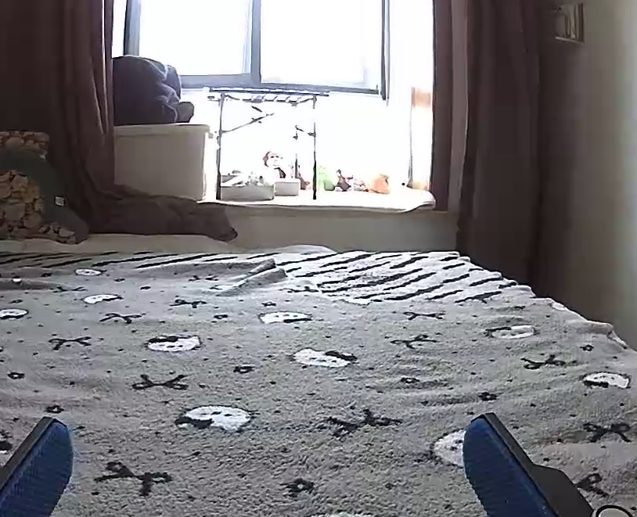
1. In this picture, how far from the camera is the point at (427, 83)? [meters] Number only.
1.98
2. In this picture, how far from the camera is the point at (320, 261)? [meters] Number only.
1.47
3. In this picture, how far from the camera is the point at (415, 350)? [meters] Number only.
0.80
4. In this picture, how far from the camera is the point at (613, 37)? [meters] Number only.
1.52
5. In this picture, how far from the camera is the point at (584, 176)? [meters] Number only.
1.79
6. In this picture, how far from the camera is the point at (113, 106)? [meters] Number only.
1.66
